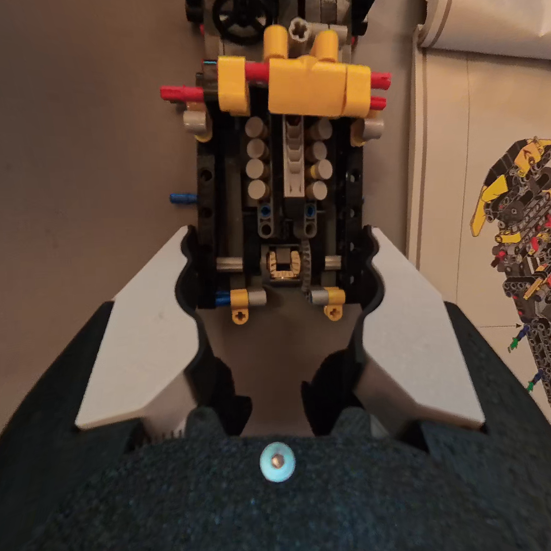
[request] How far from the camera would you say the surface at [249, 153] is? [centimeters] Roughly is fine. Format: JSON
[reply] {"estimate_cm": 12}
[request] Report the depth value at the surface at [349, 83]. [centimeters] Roughly is fine. Format: JSON
[reply] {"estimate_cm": 9}
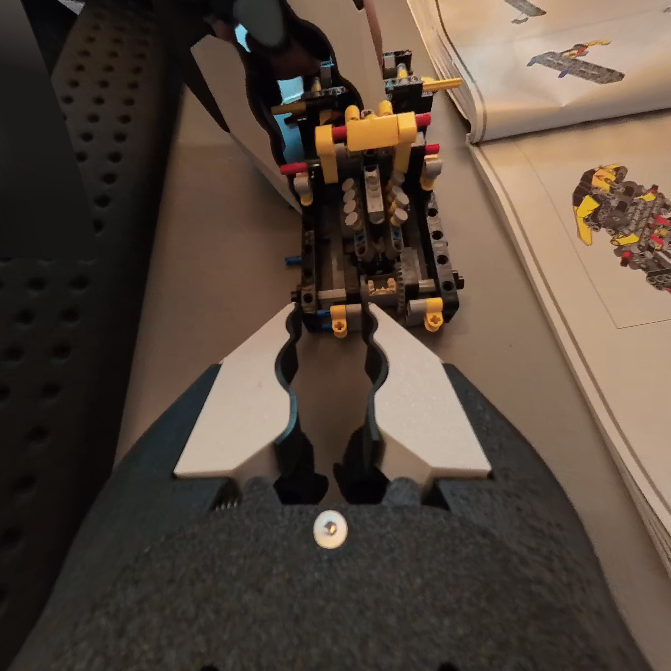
[request] How far from the camera would you say the surface at [145, 211] is? [centimeters] Roughly is fine. Format: JSON
[reply] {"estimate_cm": 20}
[request] Report the depth value at the surface at [143, 444]. [centimeters] Roughly is fine. Format: JSON
[reply] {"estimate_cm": 7}
